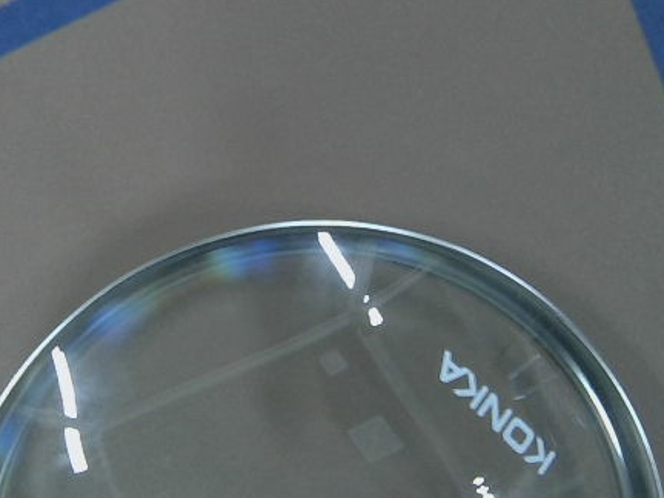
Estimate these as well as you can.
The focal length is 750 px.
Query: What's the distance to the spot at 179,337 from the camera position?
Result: 21.1 cm
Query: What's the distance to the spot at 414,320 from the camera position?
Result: 21.1 cm
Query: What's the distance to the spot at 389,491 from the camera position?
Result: 21.7 cm
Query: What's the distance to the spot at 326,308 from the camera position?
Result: 21.1 cm
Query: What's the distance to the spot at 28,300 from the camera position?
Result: 21.0 cm
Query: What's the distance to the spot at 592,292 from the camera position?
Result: 21.0 cm
